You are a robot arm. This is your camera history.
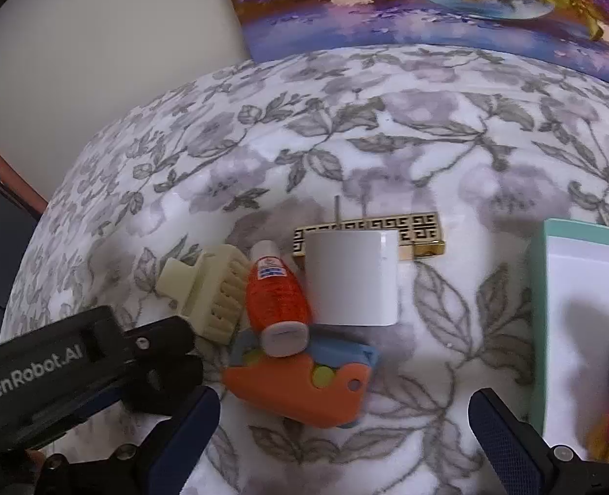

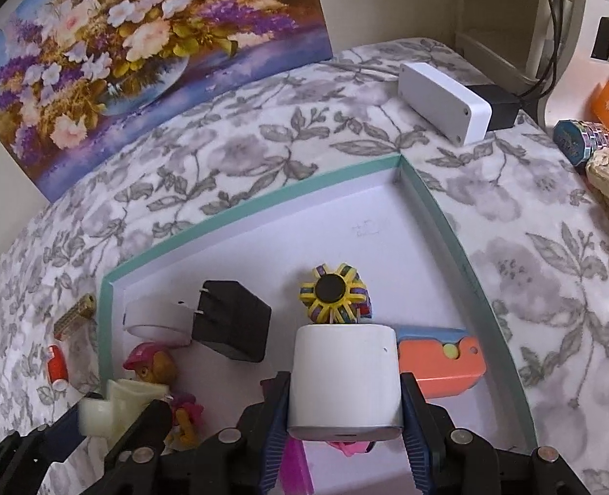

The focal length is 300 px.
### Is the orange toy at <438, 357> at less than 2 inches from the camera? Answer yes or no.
no

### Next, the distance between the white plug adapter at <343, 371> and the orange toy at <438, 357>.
3.0 inches

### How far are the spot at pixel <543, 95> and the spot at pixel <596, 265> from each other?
8.2 inches

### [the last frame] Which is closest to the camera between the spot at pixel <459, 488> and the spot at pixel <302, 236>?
the spot at pixel <459, 488>

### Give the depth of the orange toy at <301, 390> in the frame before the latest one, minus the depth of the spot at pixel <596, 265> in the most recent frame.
-1.8 inches

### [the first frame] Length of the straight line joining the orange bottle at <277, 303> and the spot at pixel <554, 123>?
10.2 inches

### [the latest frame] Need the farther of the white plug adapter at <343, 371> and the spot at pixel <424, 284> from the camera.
the spot at pixel <424, 284>

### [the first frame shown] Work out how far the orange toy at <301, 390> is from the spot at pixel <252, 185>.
6.3 inches

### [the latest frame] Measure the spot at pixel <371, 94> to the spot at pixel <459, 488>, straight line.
14.6 inches

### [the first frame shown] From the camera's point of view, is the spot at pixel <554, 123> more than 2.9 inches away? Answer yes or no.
yes

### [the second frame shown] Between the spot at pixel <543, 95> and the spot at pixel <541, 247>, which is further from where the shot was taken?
the spot at pixel <543, 95>

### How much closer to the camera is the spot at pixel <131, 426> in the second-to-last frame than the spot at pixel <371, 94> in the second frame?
6.5 inches

